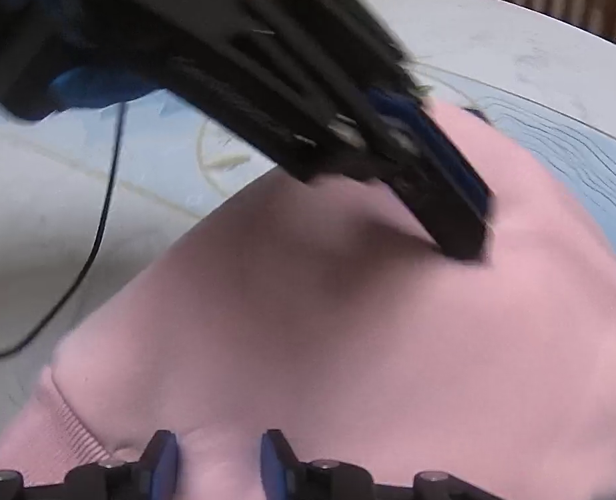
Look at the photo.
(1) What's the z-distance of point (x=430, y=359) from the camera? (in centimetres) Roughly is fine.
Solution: 16 cm
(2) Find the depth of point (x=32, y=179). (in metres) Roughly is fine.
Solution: 0.44 m
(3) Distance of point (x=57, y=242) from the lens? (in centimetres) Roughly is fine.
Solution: 38 cm
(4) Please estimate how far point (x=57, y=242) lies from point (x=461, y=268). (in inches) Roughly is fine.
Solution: 13 in
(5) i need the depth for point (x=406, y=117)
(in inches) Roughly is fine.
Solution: 6 in
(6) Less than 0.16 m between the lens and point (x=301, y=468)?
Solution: yes
